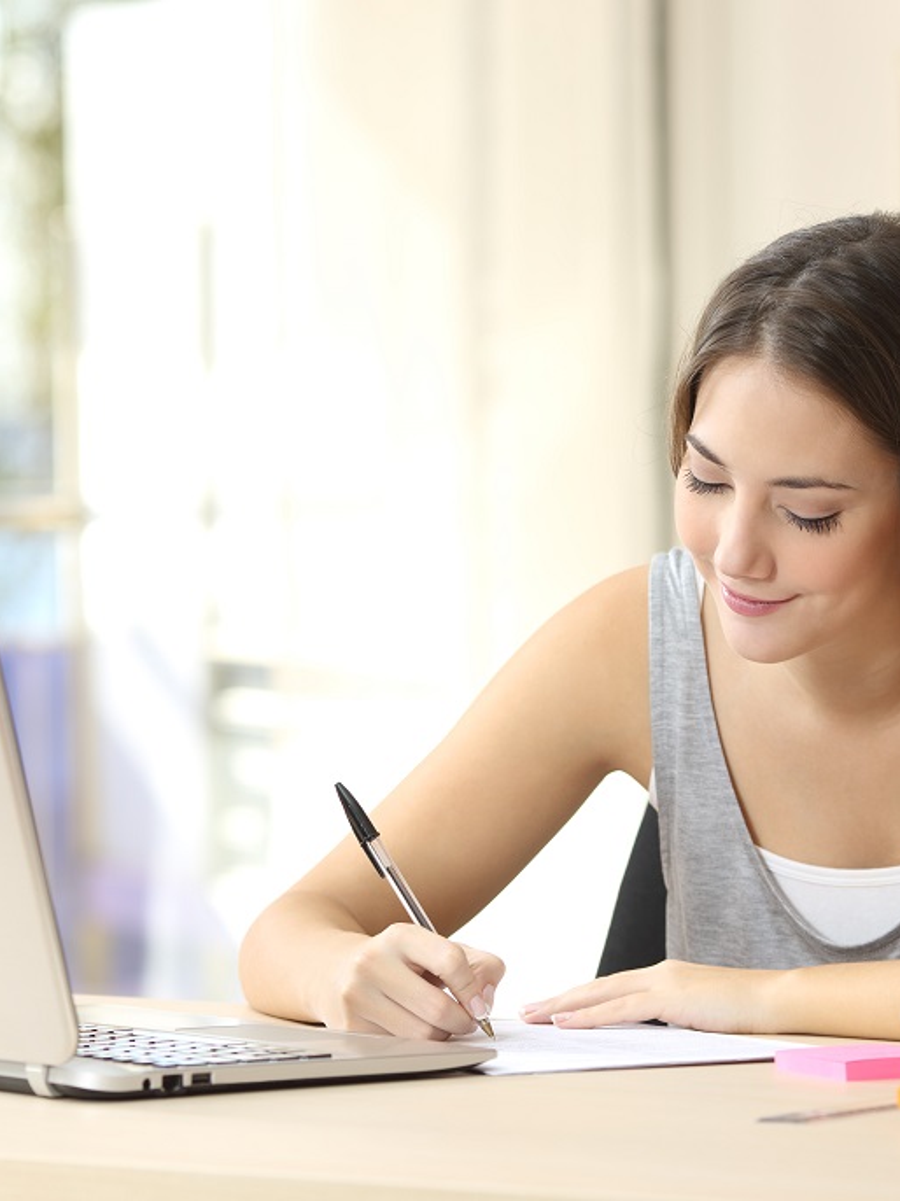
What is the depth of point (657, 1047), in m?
2.76
